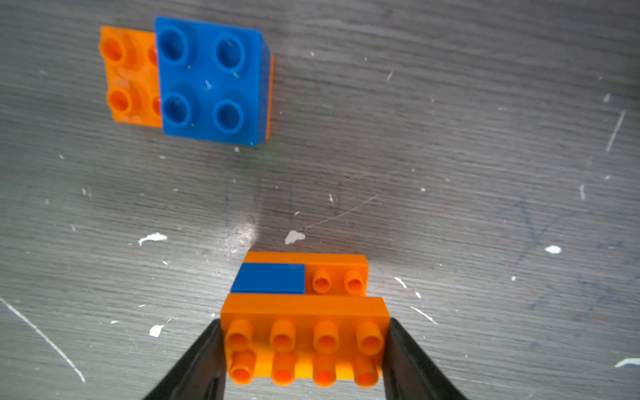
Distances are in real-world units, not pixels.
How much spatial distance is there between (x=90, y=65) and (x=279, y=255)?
11.2 centimetres

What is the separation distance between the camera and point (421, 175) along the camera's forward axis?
105 millimetres

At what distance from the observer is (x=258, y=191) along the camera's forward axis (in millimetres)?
109

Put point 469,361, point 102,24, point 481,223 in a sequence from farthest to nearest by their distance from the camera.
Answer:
point 469,361, point 481,223, point 102,24

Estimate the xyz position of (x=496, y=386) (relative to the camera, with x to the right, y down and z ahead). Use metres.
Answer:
(0.120, 0.112, 0.145)

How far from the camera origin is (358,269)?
109mm

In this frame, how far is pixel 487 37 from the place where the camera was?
88mm

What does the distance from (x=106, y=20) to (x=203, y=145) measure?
0.183ft

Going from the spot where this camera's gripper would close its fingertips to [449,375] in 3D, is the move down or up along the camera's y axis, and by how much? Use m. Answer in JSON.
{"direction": "down", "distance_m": 0.054}

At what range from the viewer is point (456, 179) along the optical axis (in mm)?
105

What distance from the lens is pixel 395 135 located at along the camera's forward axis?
10.0cm

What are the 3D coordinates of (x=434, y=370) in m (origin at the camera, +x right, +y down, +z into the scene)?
(0.036, 0.047, 0.066)

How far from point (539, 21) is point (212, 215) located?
6.21 inches

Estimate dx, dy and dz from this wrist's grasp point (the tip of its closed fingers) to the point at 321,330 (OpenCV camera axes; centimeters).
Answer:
(0.3, -0.8, -1.6)

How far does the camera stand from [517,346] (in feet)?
0.442

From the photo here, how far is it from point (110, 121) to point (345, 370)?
0.142 meters

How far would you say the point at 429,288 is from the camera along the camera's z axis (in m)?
0.124

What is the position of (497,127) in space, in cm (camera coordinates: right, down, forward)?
(8.1, -3.0, 9.8)

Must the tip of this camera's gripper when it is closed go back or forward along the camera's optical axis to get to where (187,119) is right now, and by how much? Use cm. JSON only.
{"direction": "back", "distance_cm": 2.7}

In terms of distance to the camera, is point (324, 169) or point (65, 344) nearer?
point (324, 169)

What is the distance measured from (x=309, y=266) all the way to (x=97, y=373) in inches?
6.56

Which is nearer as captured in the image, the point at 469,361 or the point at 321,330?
the point at 321,330

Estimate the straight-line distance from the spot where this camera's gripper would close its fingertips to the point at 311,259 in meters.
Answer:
0.028

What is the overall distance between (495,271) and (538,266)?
0.85 inches

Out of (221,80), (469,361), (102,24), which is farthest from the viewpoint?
(469,361)

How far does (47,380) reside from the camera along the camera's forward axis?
0.151 m

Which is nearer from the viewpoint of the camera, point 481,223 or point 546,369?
point 481,223
